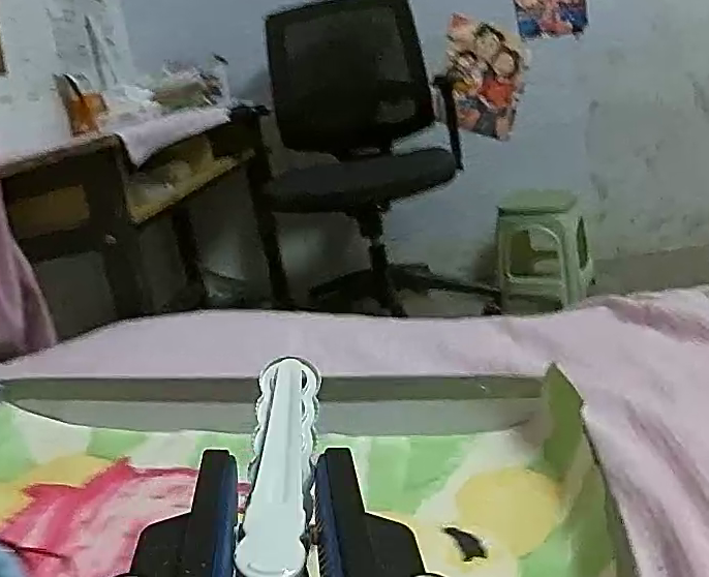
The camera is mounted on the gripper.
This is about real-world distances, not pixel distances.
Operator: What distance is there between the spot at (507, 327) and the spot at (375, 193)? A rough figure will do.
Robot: 39 inches.
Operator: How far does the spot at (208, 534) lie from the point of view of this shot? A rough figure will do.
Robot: 3 inches.
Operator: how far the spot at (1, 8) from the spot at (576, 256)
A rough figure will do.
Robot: 64 inches.
